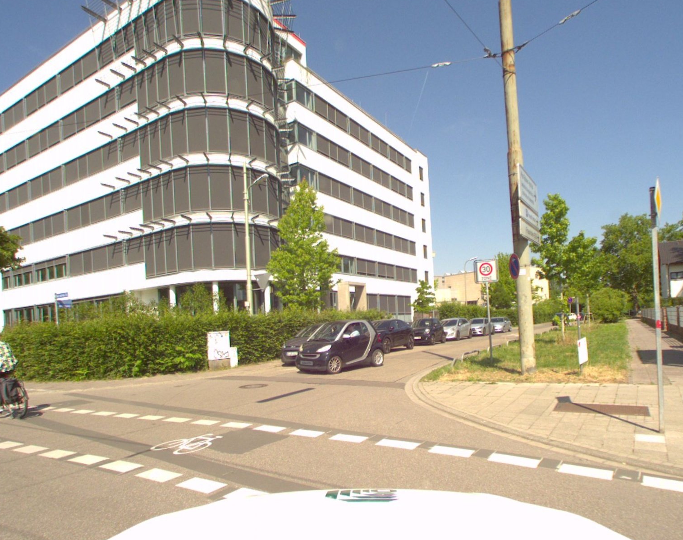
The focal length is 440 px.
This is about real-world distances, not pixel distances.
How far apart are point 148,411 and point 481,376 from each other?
6.66 meters

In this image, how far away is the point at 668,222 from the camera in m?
76.5

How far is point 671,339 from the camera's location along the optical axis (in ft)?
51.1

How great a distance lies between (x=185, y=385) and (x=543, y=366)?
8.77m

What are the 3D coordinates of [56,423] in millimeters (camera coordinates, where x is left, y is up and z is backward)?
(4689, -2503, -7082)

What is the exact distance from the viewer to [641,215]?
251 ft

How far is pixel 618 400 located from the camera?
20.8ft

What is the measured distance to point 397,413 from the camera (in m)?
6.52

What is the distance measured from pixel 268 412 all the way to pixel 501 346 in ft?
36.5

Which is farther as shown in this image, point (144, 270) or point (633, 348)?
point (144, 270)

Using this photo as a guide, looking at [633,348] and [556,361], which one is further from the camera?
[633,348]

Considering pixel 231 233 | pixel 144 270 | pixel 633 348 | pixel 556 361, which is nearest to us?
pixel 556 361

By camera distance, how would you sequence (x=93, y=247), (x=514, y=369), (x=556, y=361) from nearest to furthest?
(x=514, y=369), (x=556, y=361), (x=93, y=247)

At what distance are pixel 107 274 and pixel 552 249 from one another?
25320mm

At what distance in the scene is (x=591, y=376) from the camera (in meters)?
8.17

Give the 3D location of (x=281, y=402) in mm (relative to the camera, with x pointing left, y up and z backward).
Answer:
(1082, -2382, -7754)

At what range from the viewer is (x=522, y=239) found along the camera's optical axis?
32.0 ft

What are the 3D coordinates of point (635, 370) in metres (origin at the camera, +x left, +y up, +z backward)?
(-6.08, -2.04, -8.66)

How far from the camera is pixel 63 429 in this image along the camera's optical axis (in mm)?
6615

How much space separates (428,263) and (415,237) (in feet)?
14.8

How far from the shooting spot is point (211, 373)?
13176mm

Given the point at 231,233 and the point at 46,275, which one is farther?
the point at 46,275

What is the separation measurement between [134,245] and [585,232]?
77.7 feet
